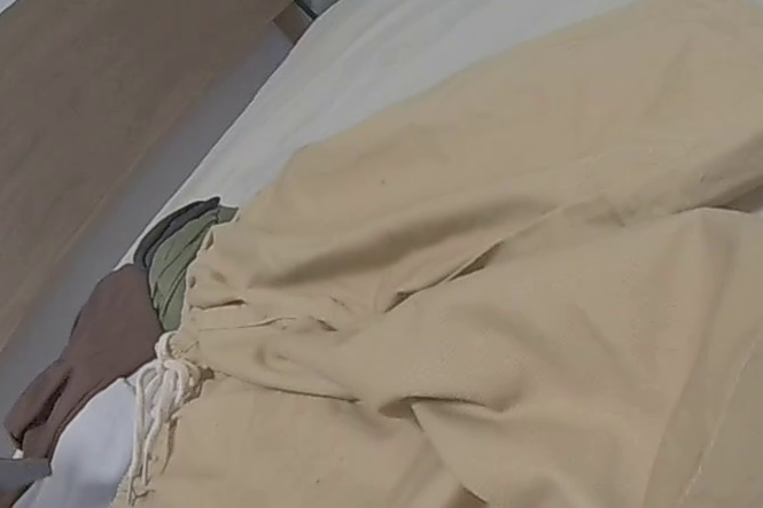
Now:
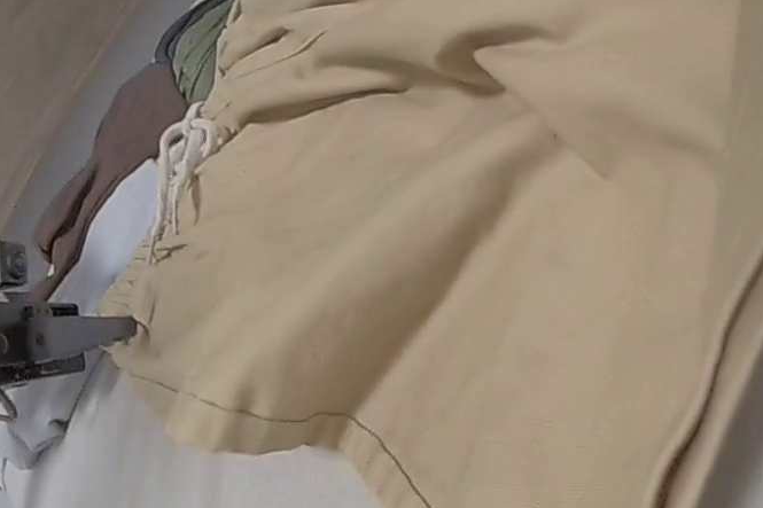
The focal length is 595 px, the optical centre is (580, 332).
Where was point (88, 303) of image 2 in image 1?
out of view
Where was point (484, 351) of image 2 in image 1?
out of view
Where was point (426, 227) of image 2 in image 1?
out of view
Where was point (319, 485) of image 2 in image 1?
out of view
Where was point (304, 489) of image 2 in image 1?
out of view
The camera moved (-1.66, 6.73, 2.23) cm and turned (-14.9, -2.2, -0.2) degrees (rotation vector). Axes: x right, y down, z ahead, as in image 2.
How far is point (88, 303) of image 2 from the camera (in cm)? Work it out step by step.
In image 1: out of view, so can't triangulate
Depth ~ 38.8 cm
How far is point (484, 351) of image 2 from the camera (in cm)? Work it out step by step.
In image 1: out of view, so can't triangulate
Depth ~ 14.7 cm
